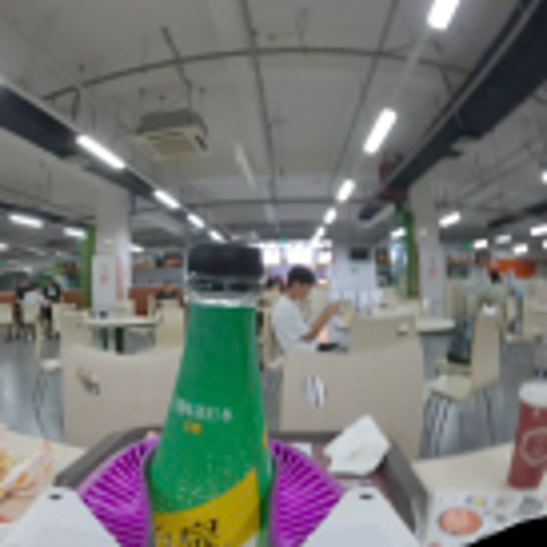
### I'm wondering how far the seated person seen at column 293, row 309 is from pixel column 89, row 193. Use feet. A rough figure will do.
approximately 18 feet

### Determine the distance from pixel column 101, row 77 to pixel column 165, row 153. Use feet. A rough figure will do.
approximately 4 feet

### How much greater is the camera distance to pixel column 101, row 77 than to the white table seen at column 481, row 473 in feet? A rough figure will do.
approximately 9 feet

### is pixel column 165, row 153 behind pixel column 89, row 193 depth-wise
nope

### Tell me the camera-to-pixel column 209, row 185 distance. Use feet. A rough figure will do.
approximately 22 feet

